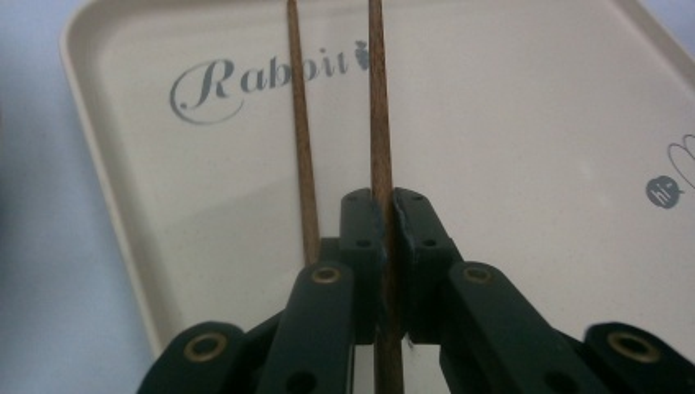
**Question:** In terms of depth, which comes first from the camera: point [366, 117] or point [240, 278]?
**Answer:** point [240, 278]

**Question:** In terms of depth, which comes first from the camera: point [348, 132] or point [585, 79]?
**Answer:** point [348, 132]

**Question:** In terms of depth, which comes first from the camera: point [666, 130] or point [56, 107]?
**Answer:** point [56, 107]

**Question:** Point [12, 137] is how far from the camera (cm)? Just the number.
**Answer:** 12.4

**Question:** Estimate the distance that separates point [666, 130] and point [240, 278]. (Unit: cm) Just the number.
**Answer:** 27.9

